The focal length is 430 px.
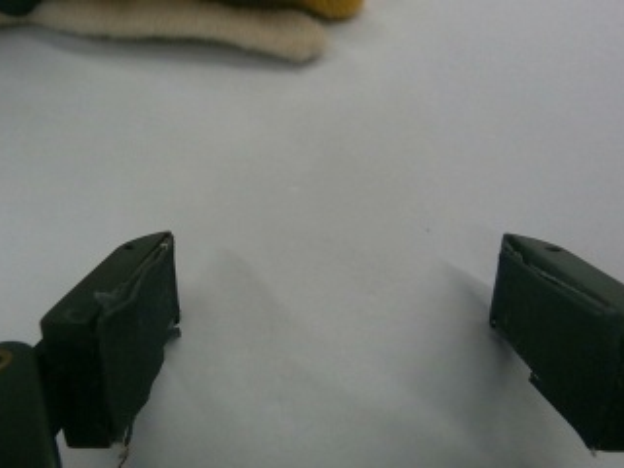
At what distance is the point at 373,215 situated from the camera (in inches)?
4.69

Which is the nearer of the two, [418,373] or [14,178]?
[418,373]

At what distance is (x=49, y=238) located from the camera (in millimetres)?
112

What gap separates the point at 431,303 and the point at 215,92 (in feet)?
0.313

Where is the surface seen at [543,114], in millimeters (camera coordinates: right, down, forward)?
(75, -39, 140)

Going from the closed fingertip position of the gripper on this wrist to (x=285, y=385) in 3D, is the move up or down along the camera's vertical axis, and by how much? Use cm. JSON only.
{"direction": "down", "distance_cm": 2.8}

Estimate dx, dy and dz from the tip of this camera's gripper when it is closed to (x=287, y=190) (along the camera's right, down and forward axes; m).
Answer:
(-0.013, -0.019, 0.010)

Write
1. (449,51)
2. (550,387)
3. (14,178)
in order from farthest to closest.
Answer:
(449,51) > (14,178) > (550,387)

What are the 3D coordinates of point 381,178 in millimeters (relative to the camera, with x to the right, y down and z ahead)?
(20, -16, 125)

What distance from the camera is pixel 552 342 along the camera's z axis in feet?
0.241

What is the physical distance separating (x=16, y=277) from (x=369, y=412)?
9.4 centimetres

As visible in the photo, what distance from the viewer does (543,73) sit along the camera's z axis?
14.9 centimetres

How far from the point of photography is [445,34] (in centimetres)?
15.9

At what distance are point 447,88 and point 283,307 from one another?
0.308ft

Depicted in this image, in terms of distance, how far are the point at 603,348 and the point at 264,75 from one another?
0.123 meters

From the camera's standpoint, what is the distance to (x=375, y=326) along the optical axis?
0.104 m

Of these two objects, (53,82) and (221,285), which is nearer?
(221,285)

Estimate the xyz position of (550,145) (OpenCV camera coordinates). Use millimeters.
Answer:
(74, -28, 133)

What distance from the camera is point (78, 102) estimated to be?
0.136 m

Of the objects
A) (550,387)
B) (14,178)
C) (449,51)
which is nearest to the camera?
(550,387)

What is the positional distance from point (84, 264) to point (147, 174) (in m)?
0.031

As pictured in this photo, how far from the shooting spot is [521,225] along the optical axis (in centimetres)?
11.9

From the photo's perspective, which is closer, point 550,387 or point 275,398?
point 550,387

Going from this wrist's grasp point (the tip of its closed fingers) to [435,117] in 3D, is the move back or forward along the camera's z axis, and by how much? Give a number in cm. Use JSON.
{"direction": "forward", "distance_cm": 2.5}

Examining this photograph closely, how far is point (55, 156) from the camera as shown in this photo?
0.125 meters

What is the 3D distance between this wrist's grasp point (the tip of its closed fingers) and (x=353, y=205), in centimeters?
1.7
